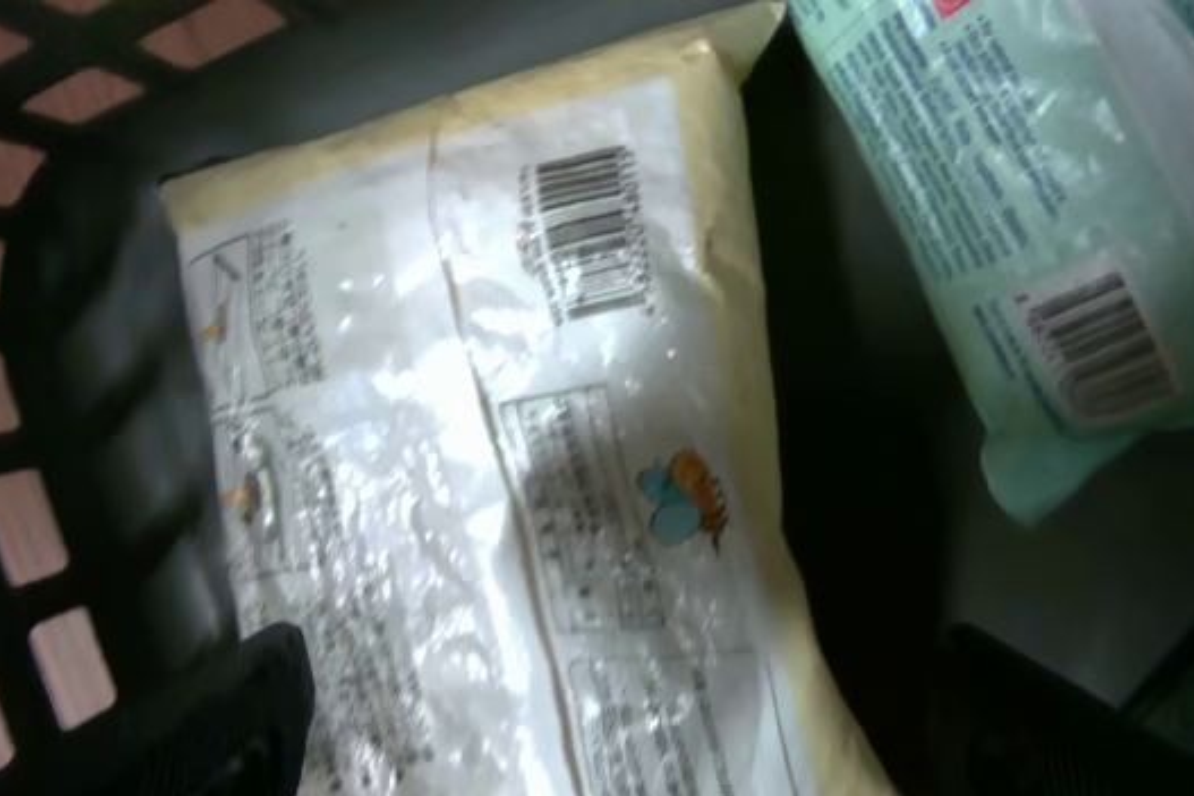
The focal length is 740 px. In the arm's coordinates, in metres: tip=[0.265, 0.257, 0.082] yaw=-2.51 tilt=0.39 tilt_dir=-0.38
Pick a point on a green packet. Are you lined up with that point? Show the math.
Green packet: at (1109, 205)
Where the gripper would land: (635, 608)
Offset right in the picture ≈ 0.066 m
Offset up in the picture ≈ 0.062 m
Picture right, in the arm's axes = (cos(yaw), sin(yaw)) = (cos(-2.51), sin(-2.51)) = (-0.807, -0.590)
Picture up, in the arm's axes = (-sin(yaw), cos(yaw)) = (0.590, -0.807)
Move = offset right × picture right + offset up × picture up = 0.066 × (-0.807, -0.590) + 0.062 × (0.590, -0.807) = (-0.017, -0.089) m
Target = tip + move = (0.265, 0.257) + (-0.017, -0.089) = (0.248, 0.168) m
Distance to move = √((-0.017)² + (-0.089)²) = 0.091 m
Lined up (within 0.02 m)? 0.091 ≥ 0.02, so no
